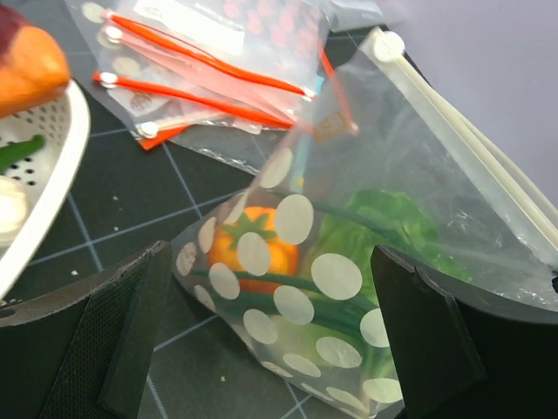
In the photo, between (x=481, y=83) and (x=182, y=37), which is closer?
(x=182, y=37)

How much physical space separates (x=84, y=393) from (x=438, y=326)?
9.0cm

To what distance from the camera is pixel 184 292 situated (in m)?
0.314

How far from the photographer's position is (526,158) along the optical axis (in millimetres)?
636

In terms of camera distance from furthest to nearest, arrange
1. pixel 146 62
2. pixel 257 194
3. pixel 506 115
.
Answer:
1. pixel 506 115
2. pixel 146 62
3. pixel 257 194

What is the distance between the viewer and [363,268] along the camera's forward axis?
184 mm

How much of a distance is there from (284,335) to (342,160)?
0.424ft

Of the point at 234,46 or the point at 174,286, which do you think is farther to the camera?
the point at 234,46

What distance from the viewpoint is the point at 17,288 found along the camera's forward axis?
0.858 feet

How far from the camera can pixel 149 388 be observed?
0.271m

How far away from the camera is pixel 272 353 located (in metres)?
0.263

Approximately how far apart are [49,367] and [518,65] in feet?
2.526

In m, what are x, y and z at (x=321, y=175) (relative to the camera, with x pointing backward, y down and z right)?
(-0.197, -0.021, 0.024)

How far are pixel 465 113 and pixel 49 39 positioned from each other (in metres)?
0.716

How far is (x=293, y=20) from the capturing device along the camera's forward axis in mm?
546

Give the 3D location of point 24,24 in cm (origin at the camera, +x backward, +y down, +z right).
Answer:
(-21.4, -11.8, -16.1)

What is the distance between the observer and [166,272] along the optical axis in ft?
0.467
